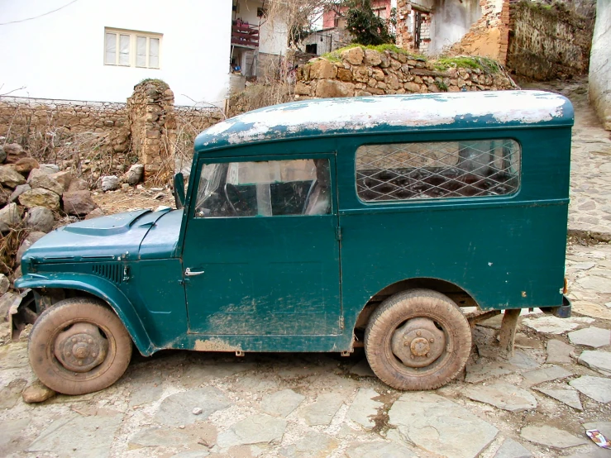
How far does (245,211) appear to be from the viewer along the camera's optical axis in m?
3.62

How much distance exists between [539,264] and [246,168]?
2.24 metres

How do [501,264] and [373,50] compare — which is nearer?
[501,264]

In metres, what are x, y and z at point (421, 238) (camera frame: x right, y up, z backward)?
(0.83, -0.07, -3.59)

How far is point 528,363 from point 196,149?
10.6ft

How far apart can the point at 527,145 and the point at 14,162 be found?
752 cm

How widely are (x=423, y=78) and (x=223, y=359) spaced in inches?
272

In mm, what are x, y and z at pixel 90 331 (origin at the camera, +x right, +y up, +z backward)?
(-1612, -766, -3750)

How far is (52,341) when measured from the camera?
12.3 ft

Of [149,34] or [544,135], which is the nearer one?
[544,135]

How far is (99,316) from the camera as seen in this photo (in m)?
3.74

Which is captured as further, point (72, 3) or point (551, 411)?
point (72, 3)

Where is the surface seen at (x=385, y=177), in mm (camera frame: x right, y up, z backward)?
(578, 372, -3602)

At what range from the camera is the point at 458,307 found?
378cm

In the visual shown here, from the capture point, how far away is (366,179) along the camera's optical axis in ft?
11.8

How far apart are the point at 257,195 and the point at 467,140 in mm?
1544

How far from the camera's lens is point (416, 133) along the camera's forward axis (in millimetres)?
3514

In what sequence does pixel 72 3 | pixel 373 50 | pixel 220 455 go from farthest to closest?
pixel 72 3
pixel 373 50
pixel 220 455

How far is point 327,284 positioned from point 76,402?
2089mm

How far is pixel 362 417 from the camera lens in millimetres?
3508

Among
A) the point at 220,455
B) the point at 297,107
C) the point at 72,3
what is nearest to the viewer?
the point at 220,455

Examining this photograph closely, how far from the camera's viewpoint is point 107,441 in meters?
3.29

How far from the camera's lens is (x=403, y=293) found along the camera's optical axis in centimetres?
376
